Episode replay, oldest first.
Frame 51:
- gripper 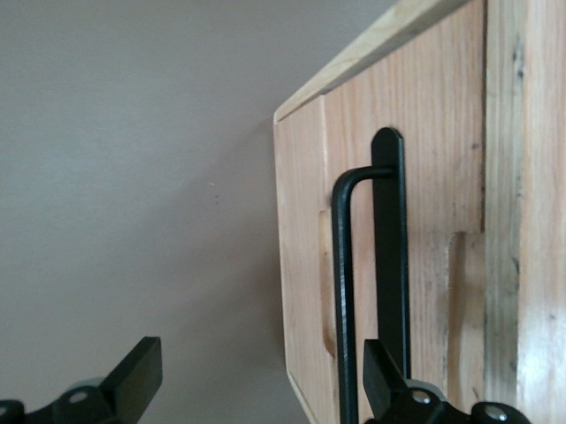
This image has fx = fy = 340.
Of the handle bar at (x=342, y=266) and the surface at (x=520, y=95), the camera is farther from the handle bar at (x=342, y=266).
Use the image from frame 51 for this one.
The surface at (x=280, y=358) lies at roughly 45.3 cm from the camera.
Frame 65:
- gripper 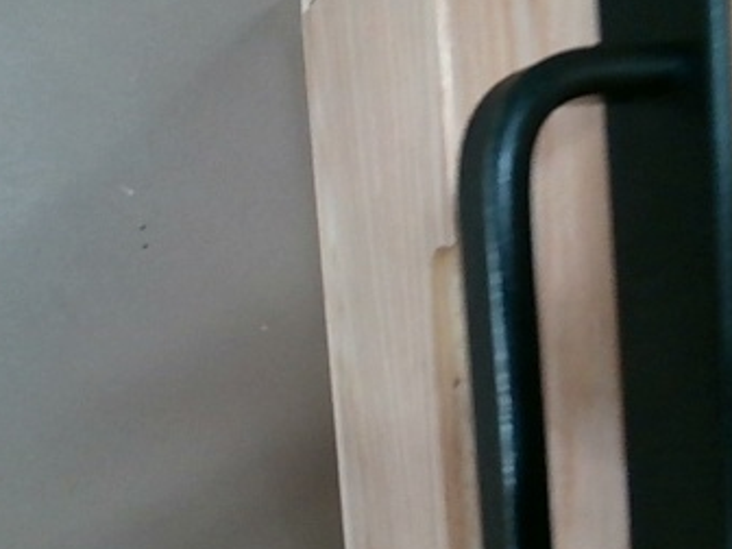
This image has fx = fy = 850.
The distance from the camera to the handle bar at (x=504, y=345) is 11.8 cm.
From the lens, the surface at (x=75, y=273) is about 34.1 cm away.
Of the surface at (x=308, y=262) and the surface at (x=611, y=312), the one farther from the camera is the surface at (x=308, y=262).
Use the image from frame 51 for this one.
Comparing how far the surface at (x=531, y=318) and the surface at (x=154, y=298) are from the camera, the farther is the surface at (x=154, y=298).
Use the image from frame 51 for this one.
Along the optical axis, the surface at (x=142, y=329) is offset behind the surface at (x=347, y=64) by 18.8 cm.
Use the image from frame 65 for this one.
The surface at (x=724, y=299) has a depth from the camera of 12.3 cm.
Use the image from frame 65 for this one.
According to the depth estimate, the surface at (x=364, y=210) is 29.2 cm from the camera.
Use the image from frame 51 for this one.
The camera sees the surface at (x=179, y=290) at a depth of 40.6 cm.
